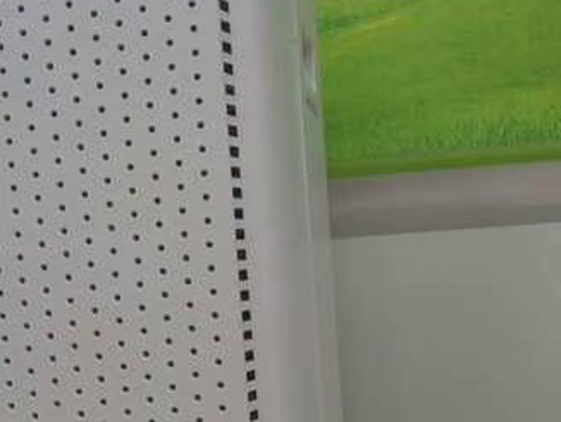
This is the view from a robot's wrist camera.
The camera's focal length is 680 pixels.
(1) Please tell me whether the point at [493, 204] or the point at [181, 229] is farther from the camera.
A. the point at [181, 229]
B. the point at [493, 204]
Solution: B
(2) Any idea how far the point at [181, 229] is from the point at [548, 114]?
A. 21 cm
B. 37 cm
C. 64 cm
Solution: C
(3) Tell me how far into the scene the point at [302, 374] sits, measured from the camera.
A. 28 cm
B. 46 cm
C. 78 cm
Solution: B
(4) Camera-to-point at [479, 366] range?
A. 92 cm
B. 44 cm
C. 10 cm
D. 21 cm
Solution: A
(5) How much distance lies between the point at [534, 216] and the point at [556, 140], point to point?
A. 6 cm
B. 11 cm
Solution: B
(6) Roughly how far is the point at [479, 366] from the point at [493, 204] in the actual scene?
A. 23 cm
B. 45 cm
C. 12 cm
Solution: A
